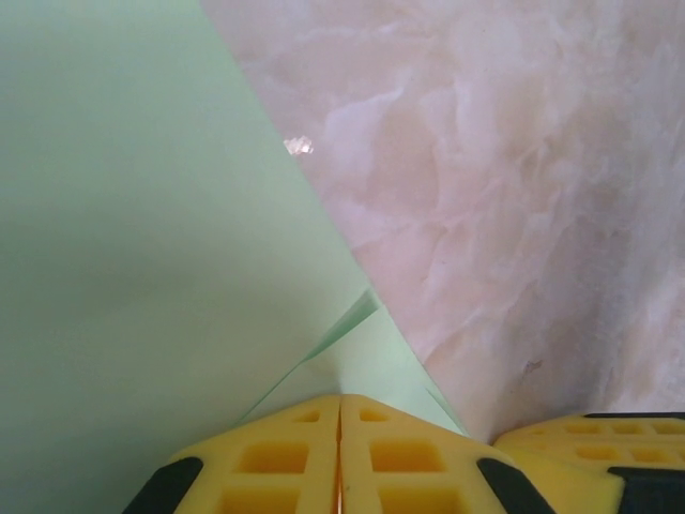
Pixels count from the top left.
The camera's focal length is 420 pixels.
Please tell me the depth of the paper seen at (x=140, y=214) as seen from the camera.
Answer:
0.063 meters.
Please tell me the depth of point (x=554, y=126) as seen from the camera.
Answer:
0.124 meters.
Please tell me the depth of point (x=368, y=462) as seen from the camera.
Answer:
0.063 meters.
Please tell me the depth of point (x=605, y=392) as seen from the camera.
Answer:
0.185 meters.
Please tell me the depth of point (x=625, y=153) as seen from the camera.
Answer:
0.154 meters.
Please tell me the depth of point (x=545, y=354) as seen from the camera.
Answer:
0.146 meters.
